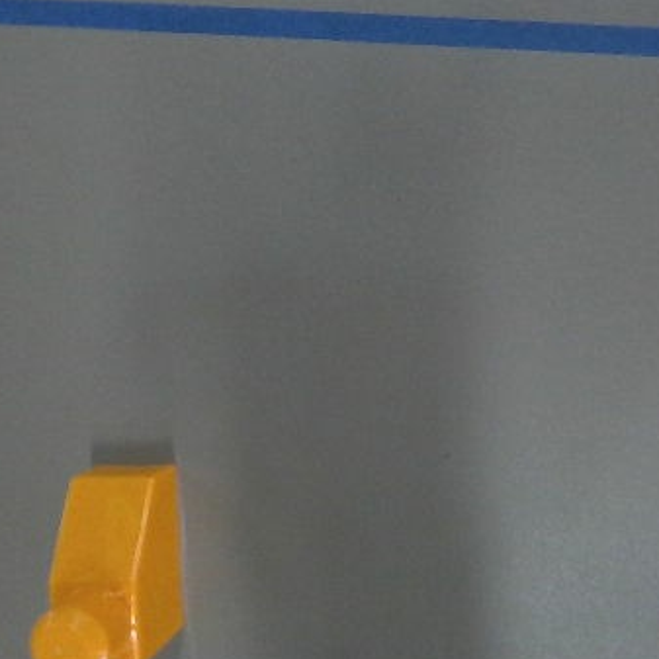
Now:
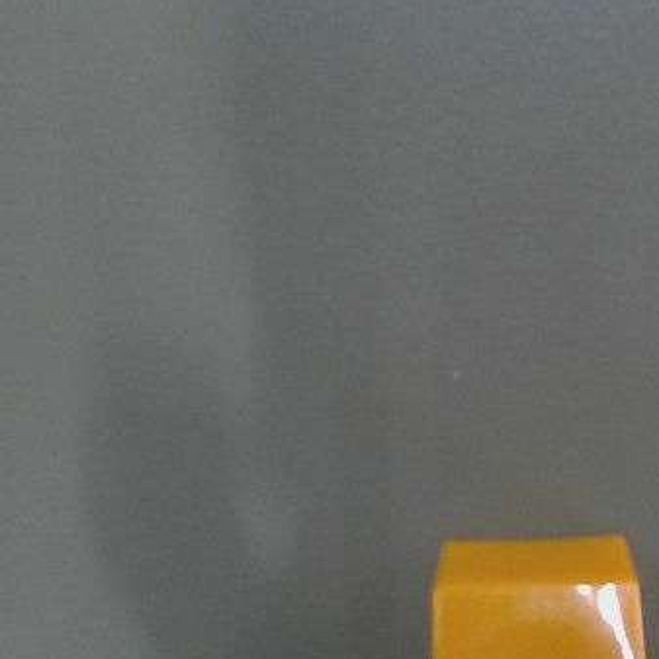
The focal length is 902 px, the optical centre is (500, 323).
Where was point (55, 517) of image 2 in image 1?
out of view
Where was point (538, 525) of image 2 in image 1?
[125, 462]
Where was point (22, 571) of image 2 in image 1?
out of view
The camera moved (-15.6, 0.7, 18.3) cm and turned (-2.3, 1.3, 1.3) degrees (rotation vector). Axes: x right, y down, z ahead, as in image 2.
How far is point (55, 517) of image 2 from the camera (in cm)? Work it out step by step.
In image 1: out of view, so can't triangulate
Depth ~ 16.0 cm
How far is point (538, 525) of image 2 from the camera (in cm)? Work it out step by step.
In image 1: (125, 462)
Lens distortion: small
With the camera's turn undone = (125, 462) rotated by (2.3, -1.3, -1.3) degrees = (106, 435)
Disparity in x = 106 - 538 = -432 px
Pixels from centre = 106 - 500 = -394 px
Depth = (focal length * move right - pixels from centre * move ahead) / disparity = (902 * (-15.6) - (-394) * 18.3) / (-432) = (-14071.2 - (-7210.2)) / (-432) = -6861 / (-432) = 15.9 cm
